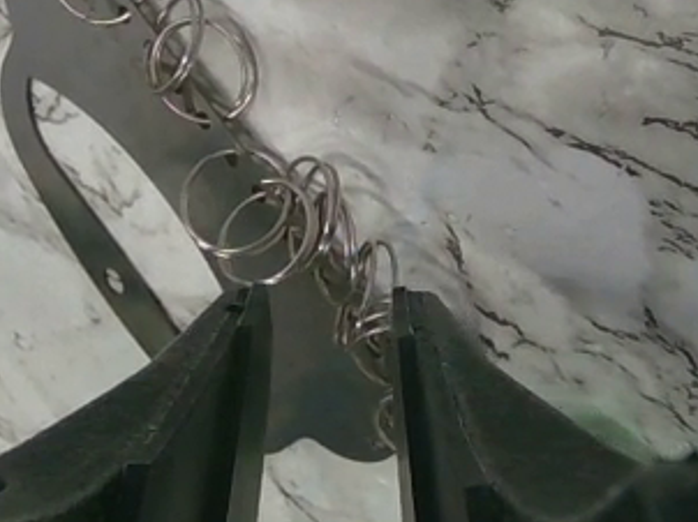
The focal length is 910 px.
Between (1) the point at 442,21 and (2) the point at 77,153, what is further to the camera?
(2) the point at 77,153

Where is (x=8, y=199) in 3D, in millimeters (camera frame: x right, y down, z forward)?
(-99, -18, 262)

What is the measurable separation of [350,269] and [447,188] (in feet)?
0.104

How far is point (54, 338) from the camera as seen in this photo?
0.277m

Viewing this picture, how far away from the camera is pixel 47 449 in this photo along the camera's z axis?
0.276 feet

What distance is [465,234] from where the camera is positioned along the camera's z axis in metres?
0.171

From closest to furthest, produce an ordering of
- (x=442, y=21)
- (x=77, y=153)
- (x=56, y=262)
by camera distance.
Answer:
1. (x=442, y=21)
2. (x=77, y=153)
3. (x=56, y=262)

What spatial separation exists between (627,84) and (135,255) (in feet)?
0.459

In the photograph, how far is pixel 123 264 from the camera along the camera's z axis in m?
0.240

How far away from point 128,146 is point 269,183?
46 millimetres

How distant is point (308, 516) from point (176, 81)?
117mm

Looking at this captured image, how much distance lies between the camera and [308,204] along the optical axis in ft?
0.612

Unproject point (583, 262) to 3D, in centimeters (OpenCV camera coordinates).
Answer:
(4.1, 0.0, 15.8)

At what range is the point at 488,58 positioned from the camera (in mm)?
153

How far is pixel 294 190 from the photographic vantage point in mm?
187

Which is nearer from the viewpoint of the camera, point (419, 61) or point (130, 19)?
point (419, 61)

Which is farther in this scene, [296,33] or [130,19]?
[130,19]

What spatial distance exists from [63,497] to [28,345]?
236 millimetres

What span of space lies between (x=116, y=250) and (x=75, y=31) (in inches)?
2.33

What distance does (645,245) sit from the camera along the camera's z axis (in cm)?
15.0

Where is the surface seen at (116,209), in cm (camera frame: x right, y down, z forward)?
(-6.0, -1.4, 23.3)

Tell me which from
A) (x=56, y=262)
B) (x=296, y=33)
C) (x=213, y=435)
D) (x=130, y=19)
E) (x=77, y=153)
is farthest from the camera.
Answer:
(x=56, y=262)

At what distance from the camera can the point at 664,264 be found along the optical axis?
0.149 m
